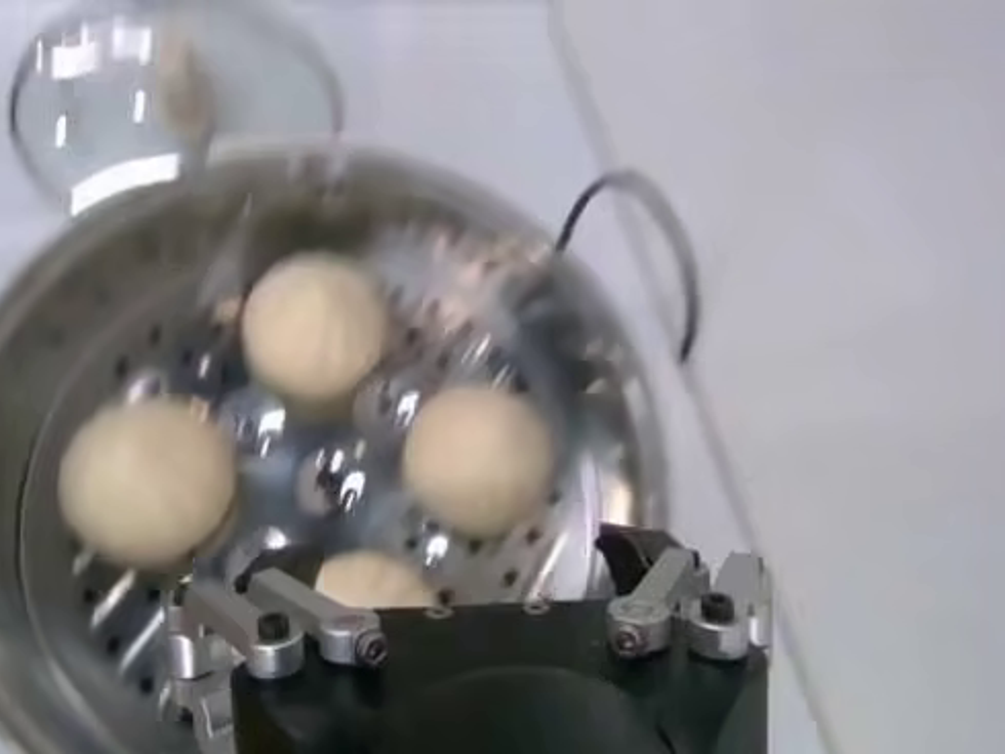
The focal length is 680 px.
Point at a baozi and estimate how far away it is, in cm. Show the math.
Pixel: (310, 326)
Endpoints: (276, 388), (353, 264)
Size in pixels = sqrt((353 - 276)^2 + (388 - 264)^2) = 146 px
Real size: about 7.5 cm
Distance = focal length * real size / size in pixels = 680 * 7.5 / 146 = 34.9 cm
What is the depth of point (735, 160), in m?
0.687
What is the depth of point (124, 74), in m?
0.600
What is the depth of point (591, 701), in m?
0.131
